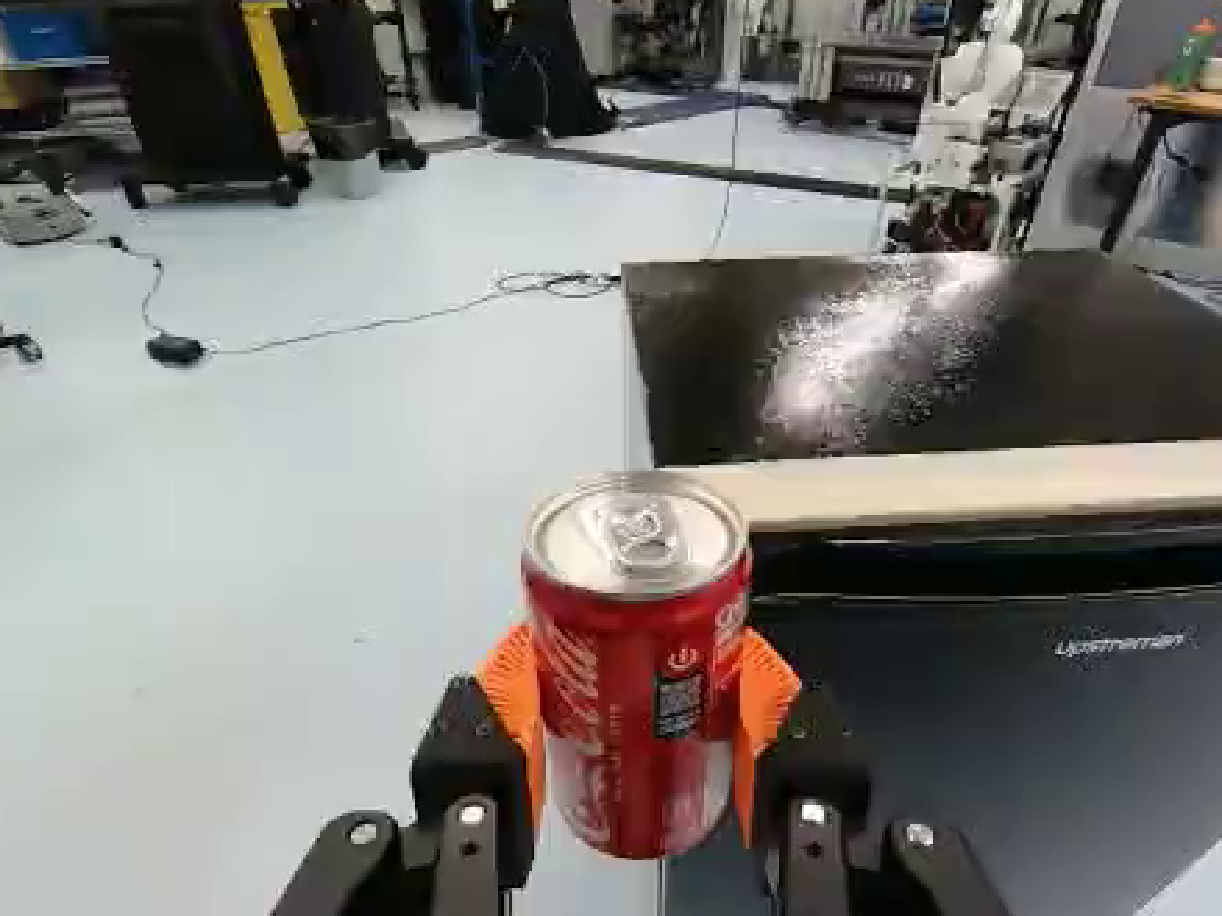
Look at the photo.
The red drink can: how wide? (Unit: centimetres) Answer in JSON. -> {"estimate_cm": 5.2}
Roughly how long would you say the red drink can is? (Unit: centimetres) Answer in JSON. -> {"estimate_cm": 11.7}
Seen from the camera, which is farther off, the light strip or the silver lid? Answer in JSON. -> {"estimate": "light strip"}
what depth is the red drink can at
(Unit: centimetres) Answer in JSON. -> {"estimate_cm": 16.8}
